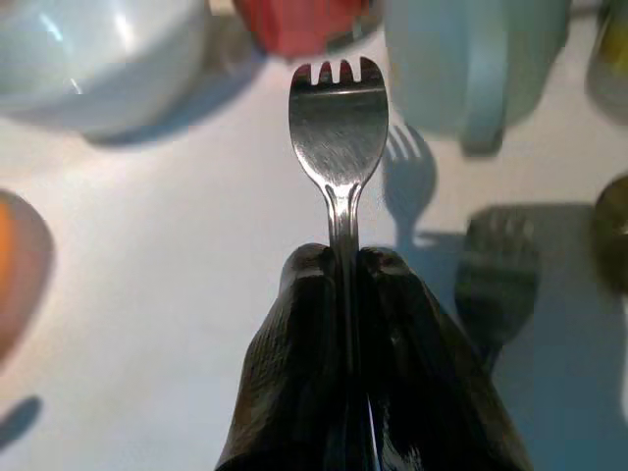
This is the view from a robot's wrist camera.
nearer the camera? point (449, 99) or the green mug at (471, 59)
(1) the green mug at (471, 59)
(2) point (449, 99)
(1) the green mug at (471, 59)
nearer the camera? point (546, 157) or point (187, 452)
(1) point (187, 452)
(2) point (546, 157)
(1) point (187, 452)
nearer the camera? point (146, 200) or point (336, 241)
(1) point (336, 241)
(2) point (146, 200)
(1) point (336, 241)
